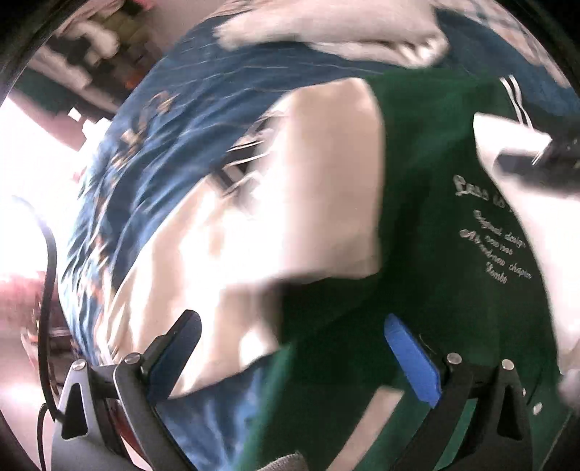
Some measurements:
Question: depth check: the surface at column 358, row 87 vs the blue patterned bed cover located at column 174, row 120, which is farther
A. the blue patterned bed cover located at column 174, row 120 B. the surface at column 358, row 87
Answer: A.

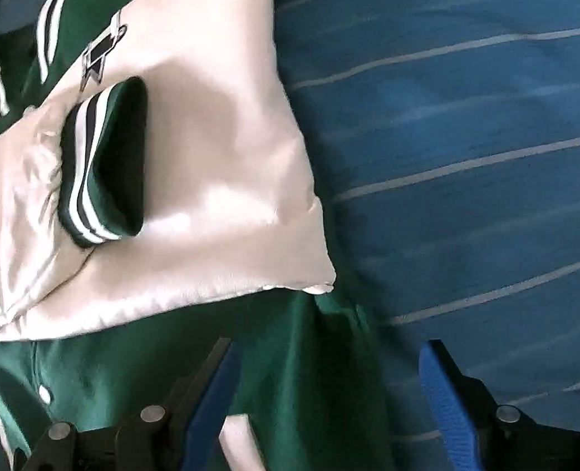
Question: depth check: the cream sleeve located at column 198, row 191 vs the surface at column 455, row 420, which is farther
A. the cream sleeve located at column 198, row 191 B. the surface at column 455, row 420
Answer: A.

